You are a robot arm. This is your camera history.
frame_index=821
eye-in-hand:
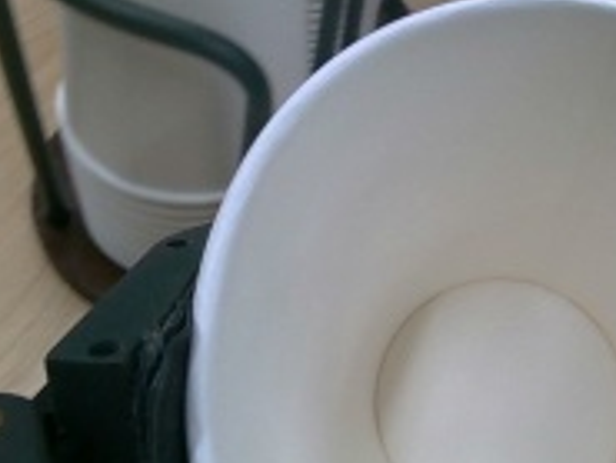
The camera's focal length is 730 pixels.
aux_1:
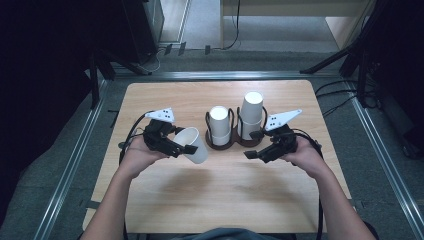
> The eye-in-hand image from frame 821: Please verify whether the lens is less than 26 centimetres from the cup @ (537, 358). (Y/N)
Y
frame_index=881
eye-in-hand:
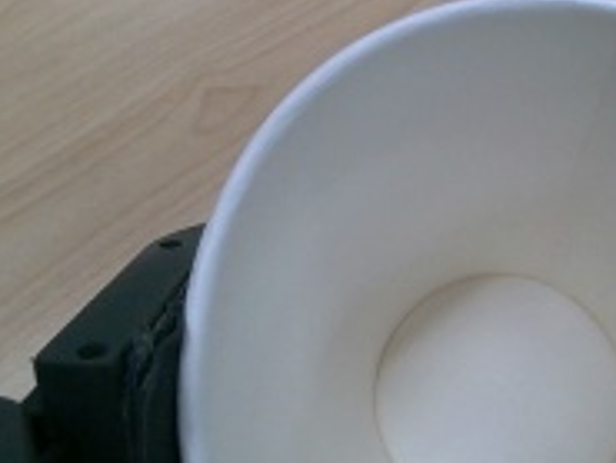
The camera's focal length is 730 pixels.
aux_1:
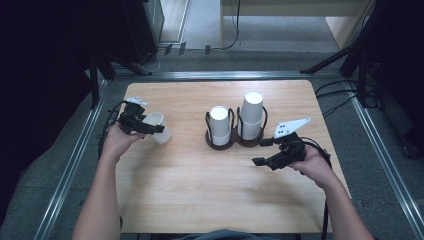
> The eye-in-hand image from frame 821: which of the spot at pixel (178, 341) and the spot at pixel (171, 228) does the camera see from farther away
The spot at pixel (171, 228)
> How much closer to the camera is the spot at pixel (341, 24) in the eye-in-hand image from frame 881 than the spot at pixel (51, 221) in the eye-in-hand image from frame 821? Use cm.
5 centimetres
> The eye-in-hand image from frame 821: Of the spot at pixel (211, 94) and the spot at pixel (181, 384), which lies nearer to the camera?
The spot at pixel (181, 384)
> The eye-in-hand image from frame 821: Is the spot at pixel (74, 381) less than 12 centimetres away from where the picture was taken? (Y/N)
Y
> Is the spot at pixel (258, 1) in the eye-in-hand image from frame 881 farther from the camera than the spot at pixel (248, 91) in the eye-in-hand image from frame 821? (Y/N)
Y
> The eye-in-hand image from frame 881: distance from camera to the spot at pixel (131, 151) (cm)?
Approx. 20 centimetres
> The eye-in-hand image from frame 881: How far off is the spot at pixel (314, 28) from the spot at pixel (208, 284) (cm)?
Approx. 15 centimetres
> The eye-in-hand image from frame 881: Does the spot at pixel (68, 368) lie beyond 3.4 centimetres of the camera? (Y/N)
Y
